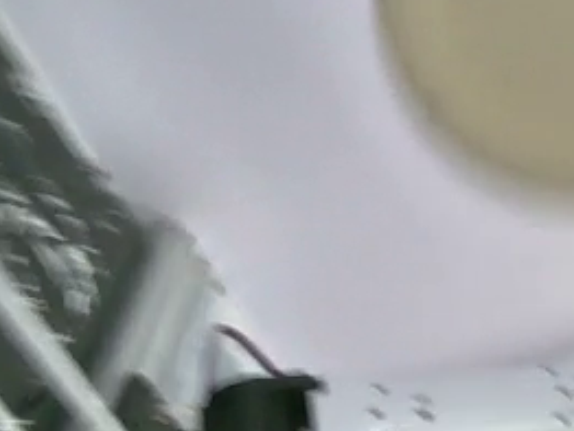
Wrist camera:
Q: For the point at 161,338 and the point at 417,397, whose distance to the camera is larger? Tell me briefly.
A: The point at 161,338, it's more distant.
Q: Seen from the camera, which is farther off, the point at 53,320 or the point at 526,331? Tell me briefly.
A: I'd go with the point at 526,331.
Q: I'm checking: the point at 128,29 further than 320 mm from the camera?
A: Yes.
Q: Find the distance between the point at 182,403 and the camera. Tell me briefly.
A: It's 691 mm away.
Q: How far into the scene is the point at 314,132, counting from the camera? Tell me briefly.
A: Approximately 770 mm.
